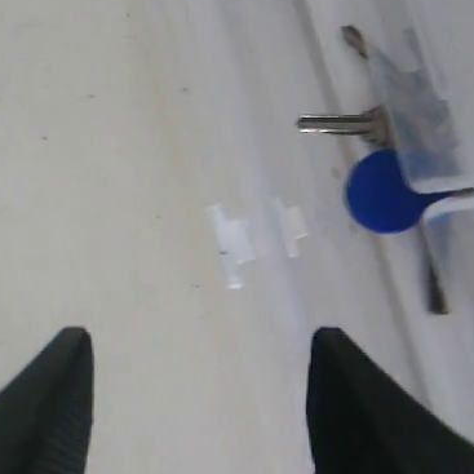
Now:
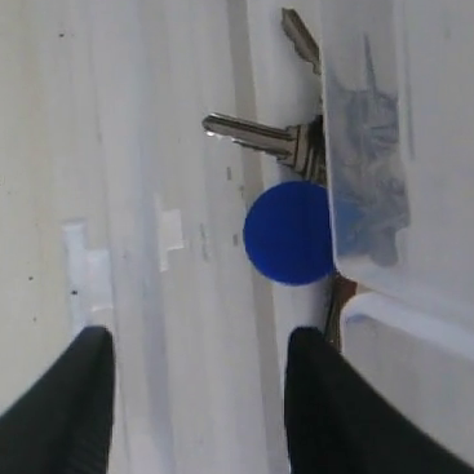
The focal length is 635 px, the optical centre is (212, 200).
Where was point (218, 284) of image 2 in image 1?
[343, 257]
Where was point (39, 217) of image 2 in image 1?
[189, 227]
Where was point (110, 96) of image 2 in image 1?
[223, 125]
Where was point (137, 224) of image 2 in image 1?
[265, 219]
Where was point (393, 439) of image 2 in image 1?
on the gripper
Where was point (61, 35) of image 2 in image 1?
[184, 90]
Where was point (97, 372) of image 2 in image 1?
on the gripper
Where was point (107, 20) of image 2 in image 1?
[209, 69]
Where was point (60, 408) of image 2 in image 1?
on the gripper
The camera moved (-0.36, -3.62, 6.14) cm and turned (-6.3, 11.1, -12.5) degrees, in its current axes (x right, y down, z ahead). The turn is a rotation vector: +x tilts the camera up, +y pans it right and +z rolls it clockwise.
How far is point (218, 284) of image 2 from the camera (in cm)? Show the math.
Match in image 1: (343, 257)
Lens distortion: small
Without the rotation = (343, 257) rotated by (6.3, -11.1, 12.5) degrees = (211, 200)
Disparity in y = 200 − 284 = -84 px
Pixels from centre = 200 − 200 = 0 px
Depth = (focal length × move down − pixels from centre × move ahead) / disparity = (635 × (-3.62) − 0 × 6.14) / (-84) = (-2298.7 − 0) / (-84) = -2298.7 / (-84) = 27.4 cm
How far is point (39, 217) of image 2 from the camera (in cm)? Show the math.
Match in image 1: (189, 227)
Lens distortion: small
Without the rotation = (189, 227) rotated by (6.3, -11.1, 12.5) degrees = (66, 138)
Disparity in y = 138 − 217 = -79 px
Pixels from centre = 138 − 200 = -62 px
Depth = (focal length × move down − pixels from centre × move ahead) / disparity = (635 × (-3.62) − (-62) × 6.14) / (-79) = (-2298.7 − (-380.68)) / (-79) = -1918.02 / (-79) = 24.3 cm
